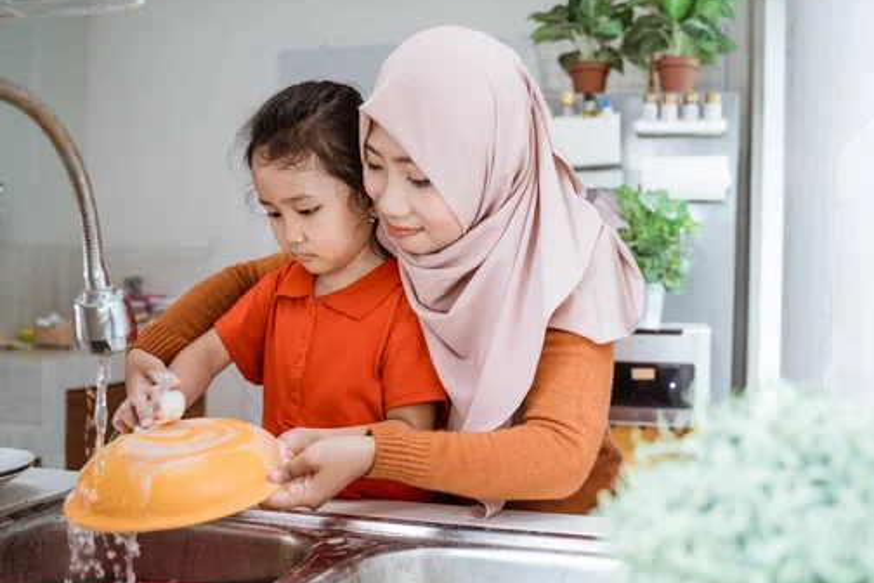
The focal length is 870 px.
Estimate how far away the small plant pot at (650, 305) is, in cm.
302.0
